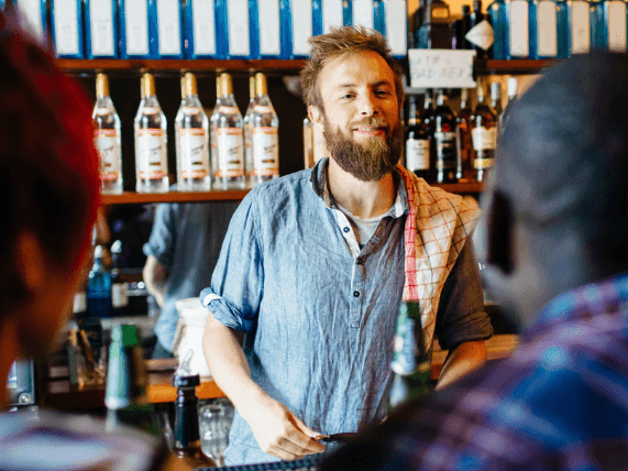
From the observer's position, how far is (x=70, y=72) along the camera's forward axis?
2.40 metres

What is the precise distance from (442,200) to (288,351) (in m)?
0.53

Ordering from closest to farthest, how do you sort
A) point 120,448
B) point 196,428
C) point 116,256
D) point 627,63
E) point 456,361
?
point 120,448 → point 627,63 → point 196,428 → point 456,361 → point 116,256

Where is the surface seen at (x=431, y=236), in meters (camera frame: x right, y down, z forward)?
(0.27, 0.00, 1.85)

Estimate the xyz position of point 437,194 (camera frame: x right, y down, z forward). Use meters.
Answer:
(0.30, -0.10, 1.95)

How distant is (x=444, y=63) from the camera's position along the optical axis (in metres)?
2.58

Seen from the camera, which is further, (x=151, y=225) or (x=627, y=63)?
(x=151, y=225)

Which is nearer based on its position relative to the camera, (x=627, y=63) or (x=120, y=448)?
(x=120, y=448)

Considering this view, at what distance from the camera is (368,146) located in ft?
6.04

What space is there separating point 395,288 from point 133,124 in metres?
1.30

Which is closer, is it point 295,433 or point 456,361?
point 295,433

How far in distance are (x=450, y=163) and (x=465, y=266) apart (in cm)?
90

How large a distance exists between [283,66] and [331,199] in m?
0.77

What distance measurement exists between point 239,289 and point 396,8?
1241mm

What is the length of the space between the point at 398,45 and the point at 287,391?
1296 mm

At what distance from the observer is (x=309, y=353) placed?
5.81 feet

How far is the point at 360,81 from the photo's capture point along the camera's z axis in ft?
6.24

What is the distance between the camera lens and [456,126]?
9.14 ft

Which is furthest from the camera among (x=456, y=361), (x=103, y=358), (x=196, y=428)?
(x=103, y=358)

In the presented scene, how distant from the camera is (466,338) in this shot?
1.78m

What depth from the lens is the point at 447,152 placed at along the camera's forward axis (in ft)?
8.82

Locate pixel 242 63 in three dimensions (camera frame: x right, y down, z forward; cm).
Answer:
(-22, -53, 247)

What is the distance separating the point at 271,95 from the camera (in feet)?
9.23
